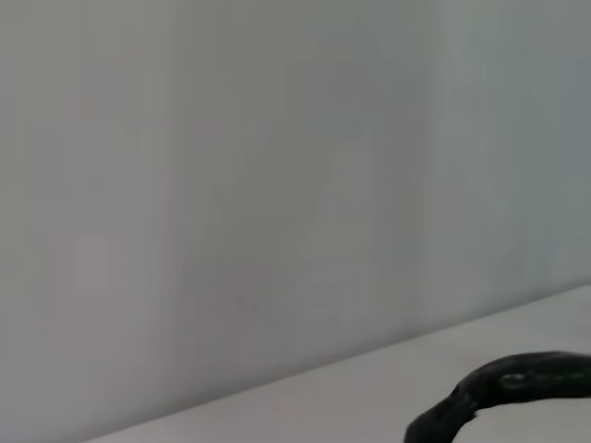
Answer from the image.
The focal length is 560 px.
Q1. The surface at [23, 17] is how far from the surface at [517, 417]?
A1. 45.4 centimeters or so.

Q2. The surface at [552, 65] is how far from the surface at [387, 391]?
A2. 41.6 centimeters or so.

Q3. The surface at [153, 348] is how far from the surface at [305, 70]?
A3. 25.2 centimeters or so.

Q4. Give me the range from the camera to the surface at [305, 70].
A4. Depth: 45.8 centimeters.

